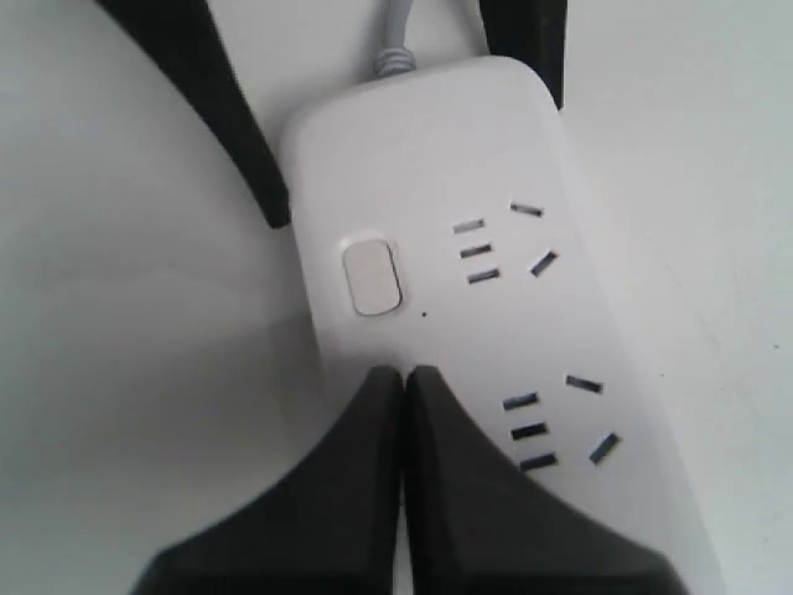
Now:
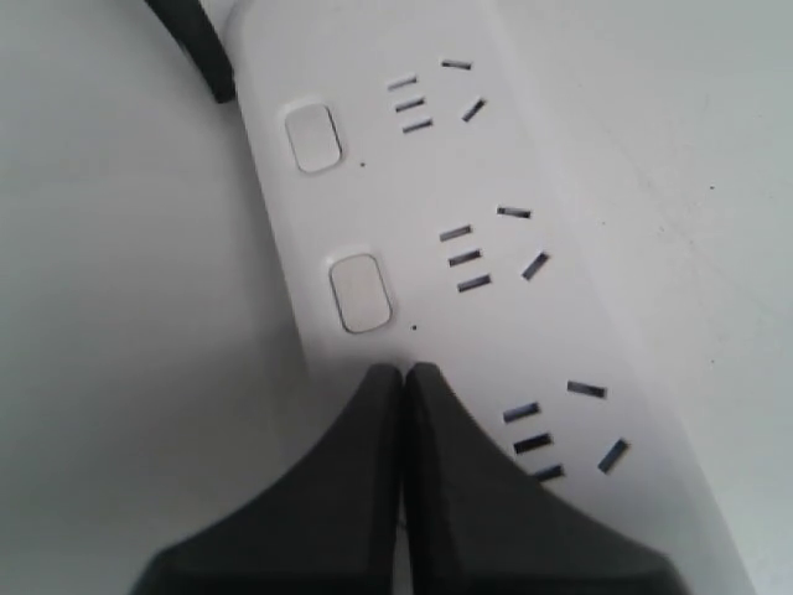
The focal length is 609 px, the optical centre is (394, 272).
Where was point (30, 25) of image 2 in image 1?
[99, 174]
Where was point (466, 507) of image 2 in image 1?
on the gripper
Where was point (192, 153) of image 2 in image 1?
[251, 319]
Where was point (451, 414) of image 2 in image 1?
on the gripper
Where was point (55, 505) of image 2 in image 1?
out of view
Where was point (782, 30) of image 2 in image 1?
out of view
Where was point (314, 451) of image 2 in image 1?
on the gripper
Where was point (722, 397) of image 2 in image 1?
out of view
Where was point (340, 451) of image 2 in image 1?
on the gripper
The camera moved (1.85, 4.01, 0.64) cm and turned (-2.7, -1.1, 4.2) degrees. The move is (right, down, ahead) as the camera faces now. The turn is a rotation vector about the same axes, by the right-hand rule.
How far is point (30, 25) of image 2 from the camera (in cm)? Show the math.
Same point in image 1: (99, 174)
Lens distortion: small
Corrected for the turn = (99, 174) rotated by (2.7, 1.1, -4.2) degrees = (104, 167)
Parallax in y = 167 - 25 = 142 px
Pixels from centre = 167 - 272 = -105 px
Depth = (focal length * move down - pixels from centre * move ahead) / parallax = (609 * 4.01 - (-105) * 0.64) / 142 = (2442.09 - (-67.2)) / 142 = 2509.29 / 142 = 17.7 cm
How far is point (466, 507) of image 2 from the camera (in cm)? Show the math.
Same point in image 1: it moves with the camera, so can't triangulate
Estimated depth ~ 6.8 cm
